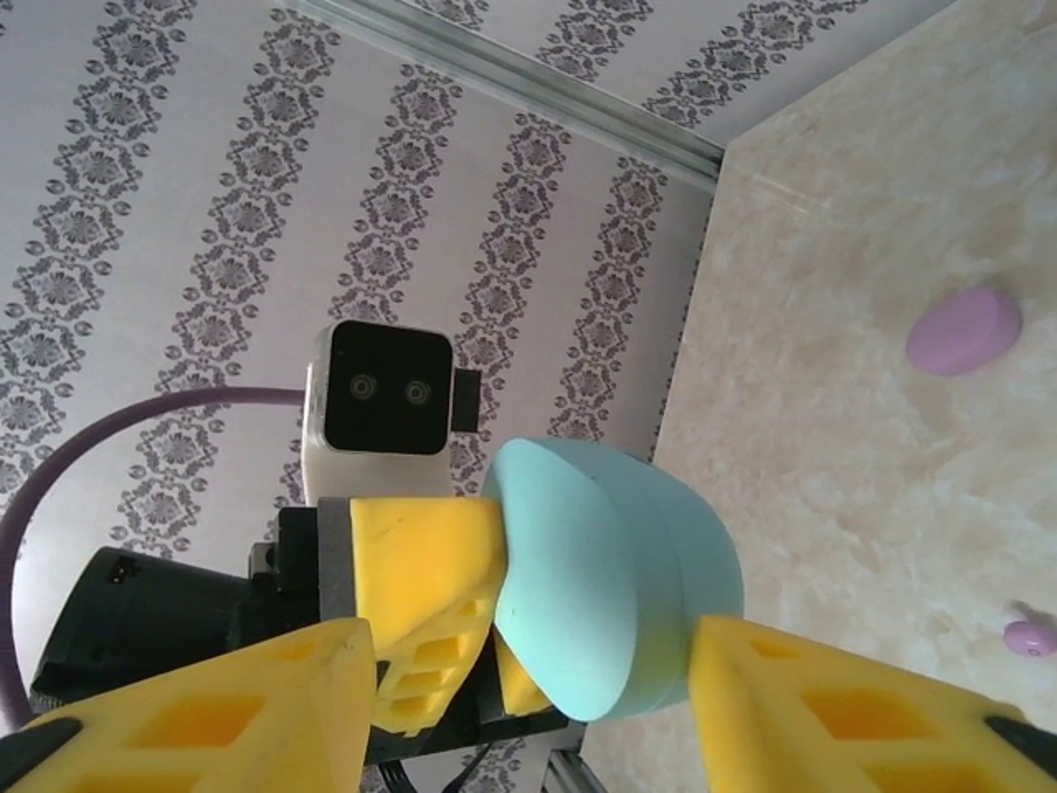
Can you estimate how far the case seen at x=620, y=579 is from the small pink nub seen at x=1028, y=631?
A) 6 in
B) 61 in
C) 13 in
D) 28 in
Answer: C
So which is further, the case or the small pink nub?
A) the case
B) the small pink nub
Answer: B
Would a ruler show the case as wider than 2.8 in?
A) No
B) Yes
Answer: A
